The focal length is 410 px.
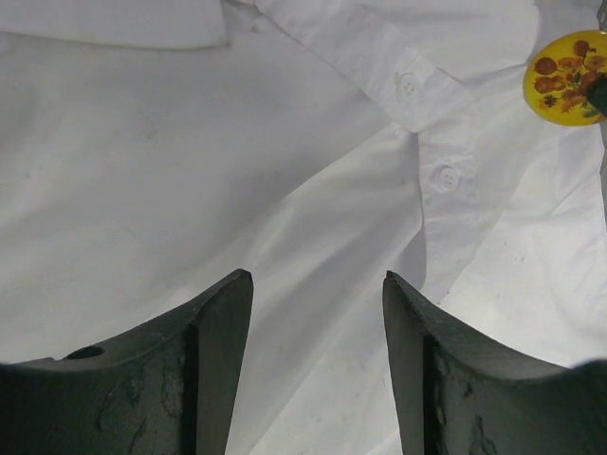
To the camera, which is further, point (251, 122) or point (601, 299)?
point (601, 299)

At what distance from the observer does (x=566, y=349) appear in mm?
346

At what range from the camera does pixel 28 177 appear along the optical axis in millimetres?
173

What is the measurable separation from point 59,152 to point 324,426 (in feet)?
0.698

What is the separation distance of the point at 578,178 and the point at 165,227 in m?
0.294

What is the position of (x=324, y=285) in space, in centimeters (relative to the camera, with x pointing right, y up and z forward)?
(1.3, -3.3, 23.2)

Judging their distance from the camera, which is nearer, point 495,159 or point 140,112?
point 140,112

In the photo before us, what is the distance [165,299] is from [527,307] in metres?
0.264

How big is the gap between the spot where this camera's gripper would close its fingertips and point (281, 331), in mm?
91

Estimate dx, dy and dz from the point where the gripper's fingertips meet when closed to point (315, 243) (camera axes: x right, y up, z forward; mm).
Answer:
(2, 10, 75)

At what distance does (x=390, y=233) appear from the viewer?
0.780ft

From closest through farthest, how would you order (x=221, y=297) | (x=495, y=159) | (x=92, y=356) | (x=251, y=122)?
1. (x=92, y=356)
2. (x=221, y=297)
3. (x=251, y=122)
4. (x=495, y=159)

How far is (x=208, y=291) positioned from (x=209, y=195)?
0.090 m

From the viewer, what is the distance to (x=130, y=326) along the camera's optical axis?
19.8 cm

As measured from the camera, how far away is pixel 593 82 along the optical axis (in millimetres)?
160

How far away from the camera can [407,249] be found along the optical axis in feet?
0.803

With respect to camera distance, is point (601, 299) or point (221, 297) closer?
point (221, 297)

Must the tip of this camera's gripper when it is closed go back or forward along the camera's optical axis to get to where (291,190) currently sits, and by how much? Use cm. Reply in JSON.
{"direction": "forward", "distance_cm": 6.6}

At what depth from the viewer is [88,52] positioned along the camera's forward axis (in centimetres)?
17.0

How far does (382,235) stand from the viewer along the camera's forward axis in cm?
23.6

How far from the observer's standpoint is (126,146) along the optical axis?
184 millimetres

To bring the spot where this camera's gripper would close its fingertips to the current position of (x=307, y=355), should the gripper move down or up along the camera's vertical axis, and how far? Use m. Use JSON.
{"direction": "down", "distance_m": 0.057}

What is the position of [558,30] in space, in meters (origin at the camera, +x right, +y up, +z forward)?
(0.160, 0.123, 0.244)

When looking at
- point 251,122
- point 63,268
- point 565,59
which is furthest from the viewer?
point 251,122

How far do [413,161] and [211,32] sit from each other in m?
0.125

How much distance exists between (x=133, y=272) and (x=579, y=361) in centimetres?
39.1

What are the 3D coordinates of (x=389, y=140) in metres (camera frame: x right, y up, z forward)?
(0.049, 0.049, 0.228)
